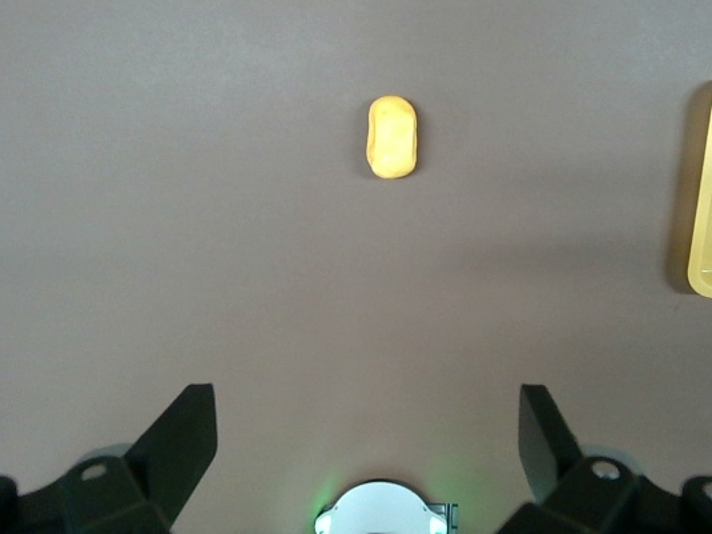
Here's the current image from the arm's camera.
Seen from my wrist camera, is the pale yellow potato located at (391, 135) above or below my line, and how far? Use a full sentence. Aligning the fingers with the pale yellow potato located at (391, 135), as seen in the wrist camera, takes a vertical move of 123 mm up.
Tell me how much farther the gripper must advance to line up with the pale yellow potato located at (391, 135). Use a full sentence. The forward offset of the pale yellow potato located at (391, 135) from the gripper's fingertips along the tool axis is 402 mm.
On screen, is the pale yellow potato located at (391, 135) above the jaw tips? Yes.
